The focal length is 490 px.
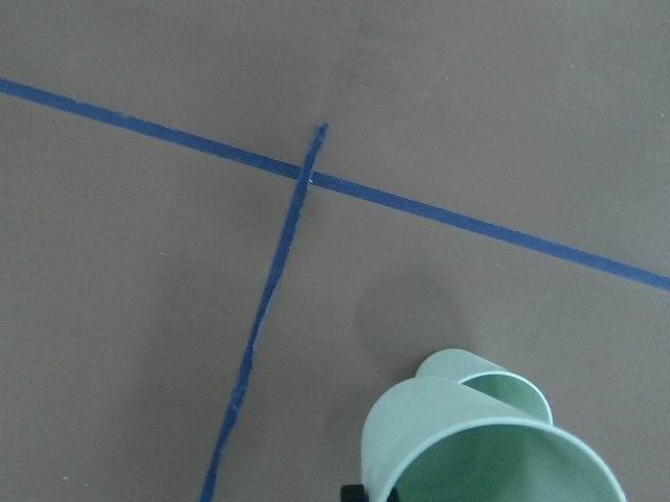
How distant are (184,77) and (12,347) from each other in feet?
0.75

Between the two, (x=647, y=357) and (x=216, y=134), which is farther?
(x=647, y=357)

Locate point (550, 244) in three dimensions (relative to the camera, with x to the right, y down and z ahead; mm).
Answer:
(159, -7, 361)

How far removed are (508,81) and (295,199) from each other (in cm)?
17.4

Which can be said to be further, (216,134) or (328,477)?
(328,477)

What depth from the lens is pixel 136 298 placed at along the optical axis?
0.35 meters

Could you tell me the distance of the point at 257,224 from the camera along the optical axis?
0.35 meters

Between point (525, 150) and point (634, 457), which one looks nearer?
point (525, 150)

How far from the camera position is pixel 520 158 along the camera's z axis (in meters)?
0.35

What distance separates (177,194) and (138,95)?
7.2 centimetres

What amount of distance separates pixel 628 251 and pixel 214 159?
313 millimetres

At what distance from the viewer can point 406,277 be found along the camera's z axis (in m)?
0.36

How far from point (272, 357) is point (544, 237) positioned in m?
0.22

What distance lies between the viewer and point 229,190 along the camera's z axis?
0.34 metres

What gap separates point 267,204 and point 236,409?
0.15m

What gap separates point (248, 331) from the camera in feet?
1.16

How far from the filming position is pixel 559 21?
346 mm

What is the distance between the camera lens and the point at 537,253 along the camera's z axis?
361 millimetres

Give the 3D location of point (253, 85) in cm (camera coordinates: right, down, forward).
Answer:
(-5.7, -11.8, 34.0)

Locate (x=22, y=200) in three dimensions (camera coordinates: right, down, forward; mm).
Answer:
(-219, -38, 340)

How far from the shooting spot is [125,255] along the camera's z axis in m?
0.35
